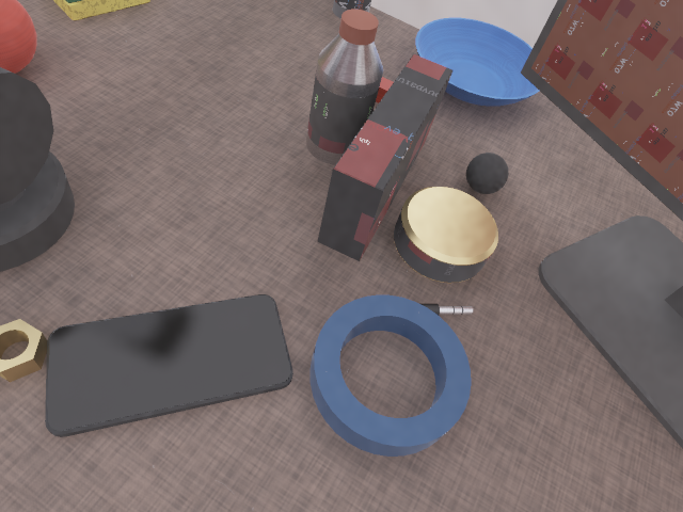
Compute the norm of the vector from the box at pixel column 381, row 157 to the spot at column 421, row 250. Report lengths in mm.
82
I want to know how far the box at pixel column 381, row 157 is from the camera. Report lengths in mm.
377
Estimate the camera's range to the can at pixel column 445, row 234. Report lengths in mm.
415
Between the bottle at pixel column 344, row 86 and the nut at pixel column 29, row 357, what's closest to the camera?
nut
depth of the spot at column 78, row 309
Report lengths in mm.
361
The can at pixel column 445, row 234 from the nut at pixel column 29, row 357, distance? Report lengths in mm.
309
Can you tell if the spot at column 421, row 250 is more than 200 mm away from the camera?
Yes.
